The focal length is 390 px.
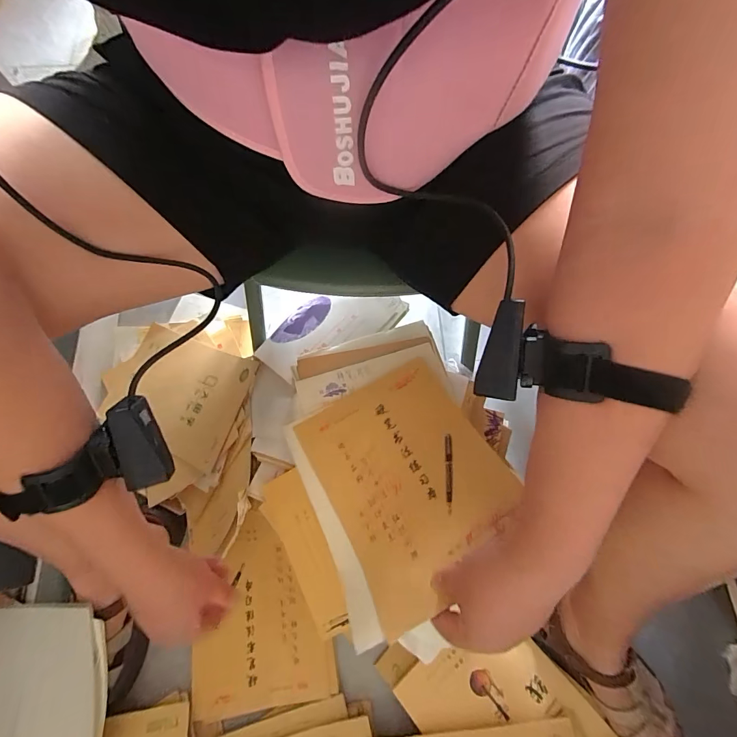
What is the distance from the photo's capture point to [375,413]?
488mm

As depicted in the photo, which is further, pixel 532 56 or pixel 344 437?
pixel 344 437

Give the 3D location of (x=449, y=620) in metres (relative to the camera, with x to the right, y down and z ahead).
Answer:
(0.073, 0.227, 0.352)

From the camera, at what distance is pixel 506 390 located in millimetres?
275

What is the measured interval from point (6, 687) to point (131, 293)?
523 mm

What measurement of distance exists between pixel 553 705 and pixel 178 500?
0.596 meters

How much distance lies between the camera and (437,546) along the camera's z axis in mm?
398

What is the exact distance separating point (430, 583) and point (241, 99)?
0.427 m

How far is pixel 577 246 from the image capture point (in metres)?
0.230

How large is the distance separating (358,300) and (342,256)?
0.151 metres

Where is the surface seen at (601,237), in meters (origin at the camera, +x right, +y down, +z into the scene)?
(0.126, -0.070, 0.210)

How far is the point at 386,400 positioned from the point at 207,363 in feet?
1.159

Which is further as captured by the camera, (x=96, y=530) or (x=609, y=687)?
(x=609, y=687)

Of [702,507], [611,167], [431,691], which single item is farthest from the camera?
[431,691]

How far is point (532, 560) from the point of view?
26.2cm

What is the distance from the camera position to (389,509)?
1.454 ft

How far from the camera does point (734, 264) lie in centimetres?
19.9

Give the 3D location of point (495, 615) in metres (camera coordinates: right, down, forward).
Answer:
(0.092, 0.180, 0.284)

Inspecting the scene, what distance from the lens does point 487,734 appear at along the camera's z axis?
50.8 cm

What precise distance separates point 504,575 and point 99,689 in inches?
20.36

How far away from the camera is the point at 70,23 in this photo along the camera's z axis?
3.097ft

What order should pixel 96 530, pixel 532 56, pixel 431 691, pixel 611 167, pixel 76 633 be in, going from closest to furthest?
pixel 611 167 → pixel 532 56 → pixel 96 530 → pixel 76 633 → pixel 431 691
